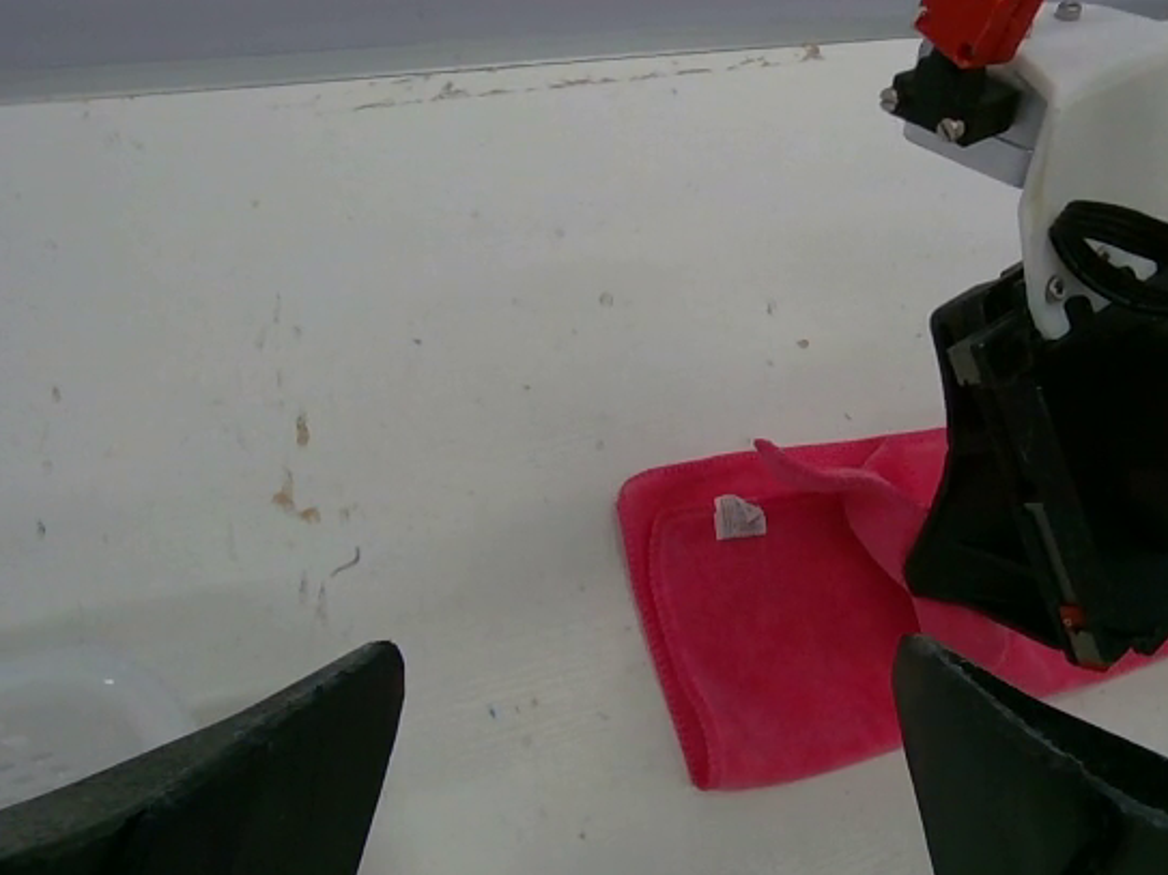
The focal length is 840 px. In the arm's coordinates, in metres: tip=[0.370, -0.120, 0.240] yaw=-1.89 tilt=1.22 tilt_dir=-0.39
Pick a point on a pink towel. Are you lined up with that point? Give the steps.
Pink towel: at (779, 609)
Where the gripper would land if lowered vertically: (566, 756)
Error right in the picture ≈ 0.095 m
Error up in the picture ≈ 0.067 m
Picture right, in the arm's axes = (cos(yaw), sin(yaw)) = (cos(-1.89), sin(-1.89)) = (-0.314, -0.949)
Picture up, in the arm's axes = (-sin(yaw), cos(yaw)) = (0.949, -0.314)
Move = error right * picture right + error up * picture up = 0.095 * (-0.314, -0.949) + 0.067 * (0.949, -0.314) = (0.034, -0.111) m
Target = tip + move = (0.370, -0.120) + (0.034, -0.111) = (0.404, -0.231) m
Distance to move = sqrt(0.034^2 + (-0.111)^2) = 0.116 m
Lined up (within 0.02 m)? 0.116 >= 0.02, so no
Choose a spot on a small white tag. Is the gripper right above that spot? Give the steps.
Small white tag: at (741, 519)
Where the gripper would land if lowered vertically: (566, 756)
Error right in the picture ≈ 0.077 m
Error up in the picture ≈ 0.111 m
Picture right, in the arm's axes = (cos(yaw), sin(yaw)) = (cos(-1.89), sin(-1.89)) = (-0.314, -0.949)
Picture up, in the arm's axes = (-sin(yaw), cos(yaw)) = (0.949, -0.314)
Move = error right * picture right + error up * picture up = 0.077 * (-0.314, -0.949) + 0.111 * (0.949, -0.314) = (0.081, -0.108) m
Target = tip + move = (0.370, -0.120) + (0.081, -0.108) = (0.451, -0.228) m
Distance to move = sqrt(0.081^2 + (-0.108)^2) = 0.135 m
Lined up (within 0.02 m)? 0.135 >= 0.02, so no
